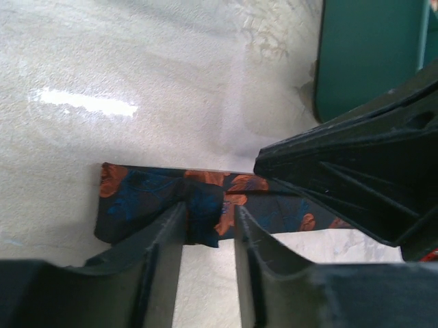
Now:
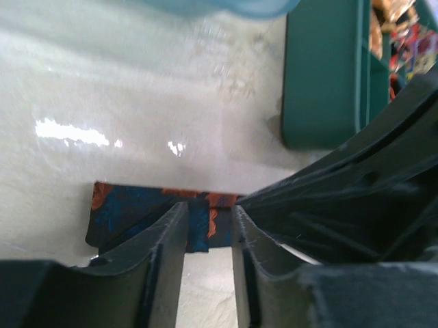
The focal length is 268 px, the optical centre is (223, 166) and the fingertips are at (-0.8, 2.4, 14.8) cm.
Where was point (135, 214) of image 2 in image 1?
[154, 201]
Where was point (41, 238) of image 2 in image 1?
[39, 229]
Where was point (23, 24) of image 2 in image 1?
out of view
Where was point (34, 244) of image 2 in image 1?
[31, 236]
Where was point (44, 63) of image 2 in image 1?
[32, 4]
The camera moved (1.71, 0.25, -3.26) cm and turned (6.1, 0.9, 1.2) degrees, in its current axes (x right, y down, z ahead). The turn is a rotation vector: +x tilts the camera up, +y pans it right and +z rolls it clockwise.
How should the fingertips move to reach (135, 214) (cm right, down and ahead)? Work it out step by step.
In image 1: (154, 201)
Lens distortion: small
Without the rotation = (154, 201) rotated by (-6.1, -0.9, -1.2) degrees = (149, 232)
Shift in y = 232 - 214 = 18 px
Pixels from centre = 232 - 166 = 66 px
Depth = (focal length * move down - pixels from centre * move ahead) / shift = (268 * 0.25 - 66 * (-3.26)) / 18 = (67 - (-215.16)) / 18 = 282.16 / 18 = 15.7 cm
Right of the camera = (x - centre x) * depth / focal length = (135 - 223) * 15.7 / 268 = -5.2 cm
Down from the camera = (y - centre y) * depth / focal length = (214 - 166) * 15.7 / 268 = 2.8 cm
Offset = (right, down, depth) - fingertips = (-5.2, 2.8, 15.7) - (-0.8, 2.4, 14.8) = (-4.4, 0.4, 0.9) cm
Between the fingers? maybe
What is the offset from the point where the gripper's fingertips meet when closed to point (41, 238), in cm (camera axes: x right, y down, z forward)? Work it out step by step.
In image 1: (39, 229)
Lens distortion: small
Without the rotation = (39, 229) rotated by (-6.1, -0.9, -1.2) degrees = (28, 265)
Shift in y = 265 - 238 = 27 px
Pixels from centre = 265 - 166 = 99 px
Depth = (focal length * move down - pixels from centre * move ahead) / shift = (268 * 0.25 - 99 * (-3.26)) / 27 = (67 - (-322.74)) / 27 = 389.74 / 27 = 14.4 cm
Right of the camera = (x - centre x) * depth / focal length = (41 - 223) * 14.4 / 268 = -9.8 cm
Down from the camera = (y - centre y) * depth / focal length = (238 - 166) * 14.4 / 268 = 3.9 cm
Offset = (right, down, depth) - fingertips = (-9.8, 3.9, 14.4) - (-0.8, 2.4, 14.8) = (-9.0, 1.5, -0.4) cm
Between the fingers? no
